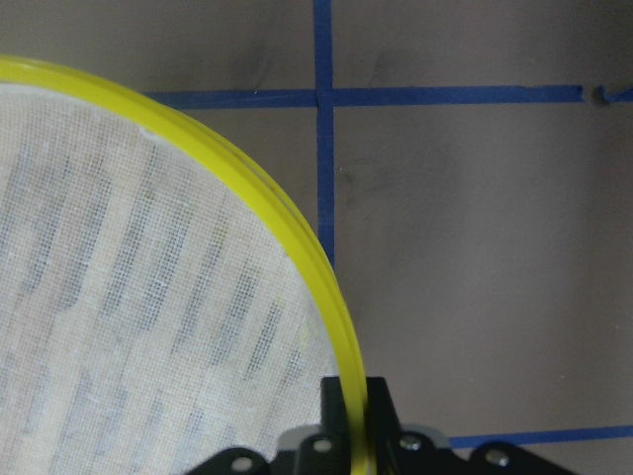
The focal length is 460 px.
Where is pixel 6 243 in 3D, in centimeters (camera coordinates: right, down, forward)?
(-11.3, 0.3, 16.3)

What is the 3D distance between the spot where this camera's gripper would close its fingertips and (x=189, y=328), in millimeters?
65

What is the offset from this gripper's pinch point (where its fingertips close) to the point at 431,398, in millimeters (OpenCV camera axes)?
(65, 54, 159)

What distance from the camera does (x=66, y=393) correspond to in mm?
172

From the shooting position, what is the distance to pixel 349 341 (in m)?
0.119

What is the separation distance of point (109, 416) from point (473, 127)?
0.785 ft

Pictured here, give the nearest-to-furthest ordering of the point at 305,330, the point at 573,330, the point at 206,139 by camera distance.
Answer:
the point at 206,139, the point at 305,330, the point at 573,330

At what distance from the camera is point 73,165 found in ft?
0.519

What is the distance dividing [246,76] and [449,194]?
0.458ft

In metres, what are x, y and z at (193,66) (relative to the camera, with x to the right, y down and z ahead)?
(-0.072, -0.094, 0.255)

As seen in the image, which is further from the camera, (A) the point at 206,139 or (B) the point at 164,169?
(B) the point at 164,169

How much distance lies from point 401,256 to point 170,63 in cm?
17.7

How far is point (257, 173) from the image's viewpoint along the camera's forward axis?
0.368 feet

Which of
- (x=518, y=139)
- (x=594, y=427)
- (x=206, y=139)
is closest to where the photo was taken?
(x=206, y=139)

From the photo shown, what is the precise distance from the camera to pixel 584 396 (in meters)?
0.326

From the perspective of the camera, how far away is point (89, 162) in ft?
0.518

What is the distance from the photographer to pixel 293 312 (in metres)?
0.157

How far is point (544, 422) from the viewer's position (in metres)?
0.329

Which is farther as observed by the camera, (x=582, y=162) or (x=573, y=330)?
(x=573, y=330)

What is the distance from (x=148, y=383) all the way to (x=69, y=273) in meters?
0.050

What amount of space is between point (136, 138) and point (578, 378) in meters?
0.325

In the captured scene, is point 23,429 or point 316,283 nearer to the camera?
point 316,283

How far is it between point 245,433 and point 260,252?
6.7 centimetres

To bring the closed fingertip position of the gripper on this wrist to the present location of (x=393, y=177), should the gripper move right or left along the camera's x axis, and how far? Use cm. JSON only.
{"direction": "right", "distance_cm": 3.2}

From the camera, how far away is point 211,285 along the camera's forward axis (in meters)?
0.164

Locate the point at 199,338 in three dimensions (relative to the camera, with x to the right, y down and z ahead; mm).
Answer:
(-45, 38, 168)

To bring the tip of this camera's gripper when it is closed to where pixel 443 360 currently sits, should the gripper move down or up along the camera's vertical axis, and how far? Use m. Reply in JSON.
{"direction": "down", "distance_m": 0.026}
